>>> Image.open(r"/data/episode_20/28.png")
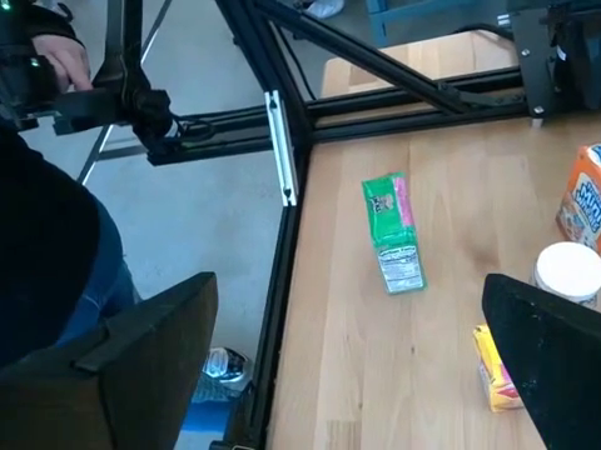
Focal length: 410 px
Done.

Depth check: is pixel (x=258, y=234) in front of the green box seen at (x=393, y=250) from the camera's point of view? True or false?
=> false
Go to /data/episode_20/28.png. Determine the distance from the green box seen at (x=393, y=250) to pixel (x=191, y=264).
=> 145.0 cm
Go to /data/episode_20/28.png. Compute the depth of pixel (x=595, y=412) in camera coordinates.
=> 6.8 cm
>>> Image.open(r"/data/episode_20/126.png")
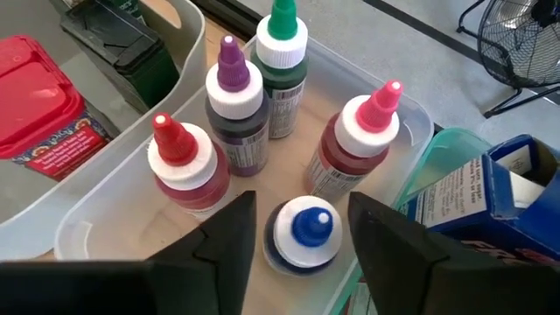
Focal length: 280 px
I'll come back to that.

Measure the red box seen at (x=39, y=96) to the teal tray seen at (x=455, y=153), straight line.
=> 22.2 cm
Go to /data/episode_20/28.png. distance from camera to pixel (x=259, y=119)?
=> 65.6 cm
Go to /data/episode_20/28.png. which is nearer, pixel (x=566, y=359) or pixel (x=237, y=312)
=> pixel (x=566, y=359)
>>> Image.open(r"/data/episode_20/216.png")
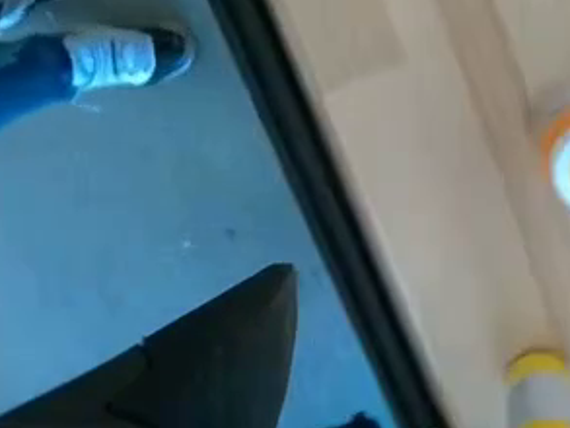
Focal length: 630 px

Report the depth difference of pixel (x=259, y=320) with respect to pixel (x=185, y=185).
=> -120.7 cm
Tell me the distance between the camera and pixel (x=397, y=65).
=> 29.0 cm
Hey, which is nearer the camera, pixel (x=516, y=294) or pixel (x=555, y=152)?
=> pixel (x=555, y=152)
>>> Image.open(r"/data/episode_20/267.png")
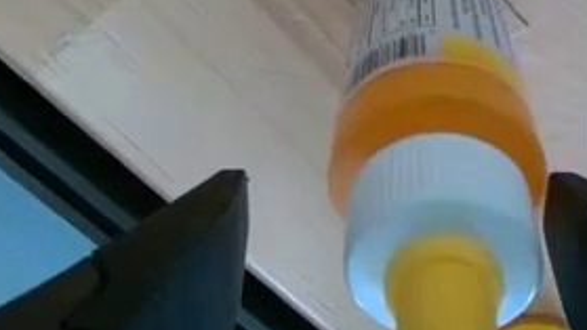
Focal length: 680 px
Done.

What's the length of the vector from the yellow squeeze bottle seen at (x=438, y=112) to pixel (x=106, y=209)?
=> 15.0 cm
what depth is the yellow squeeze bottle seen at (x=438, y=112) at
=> 9.7 cm
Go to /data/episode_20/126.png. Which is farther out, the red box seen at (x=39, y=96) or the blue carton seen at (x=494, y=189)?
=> the red box
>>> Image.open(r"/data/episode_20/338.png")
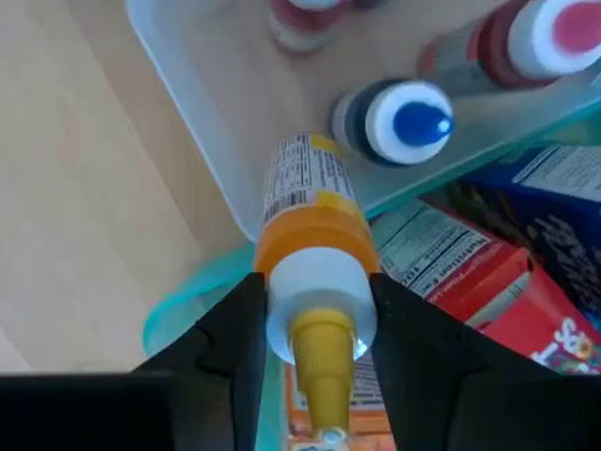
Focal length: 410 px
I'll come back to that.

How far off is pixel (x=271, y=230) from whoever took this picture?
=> 11.1 cm
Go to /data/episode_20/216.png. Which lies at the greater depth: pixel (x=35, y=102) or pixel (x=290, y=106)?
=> pixel (x=35, y=102)
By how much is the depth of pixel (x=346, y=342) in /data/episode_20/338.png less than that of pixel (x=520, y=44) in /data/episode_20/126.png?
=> 111.2 cm
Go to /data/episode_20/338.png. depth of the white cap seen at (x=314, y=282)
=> 9.1 cm
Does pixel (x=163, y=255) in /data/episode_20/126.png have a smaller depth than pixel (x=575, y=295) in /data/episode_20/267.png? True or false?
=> true
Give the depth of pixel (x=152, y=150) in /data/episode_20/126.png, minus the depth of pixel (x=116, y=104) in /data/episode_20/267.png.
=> -8.6 cm
